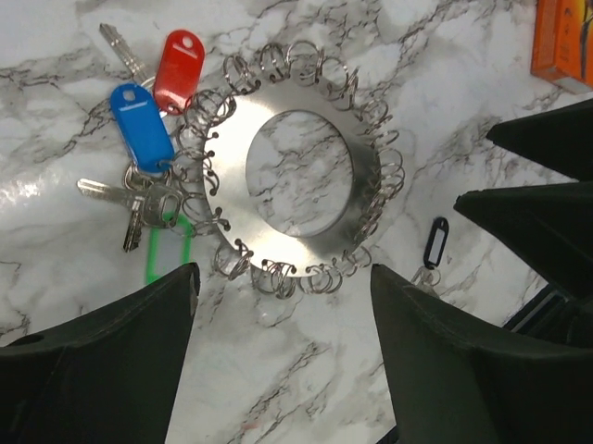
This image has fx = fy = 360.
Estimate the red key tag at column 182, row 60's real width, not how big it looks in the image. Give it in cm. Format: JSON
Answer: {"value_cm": 2.2}
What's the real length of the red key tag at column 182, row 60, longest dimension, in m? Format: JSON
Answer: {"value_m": 0.048}
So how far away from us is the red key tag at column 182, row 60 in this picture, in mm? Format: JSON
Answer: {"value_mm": 204}
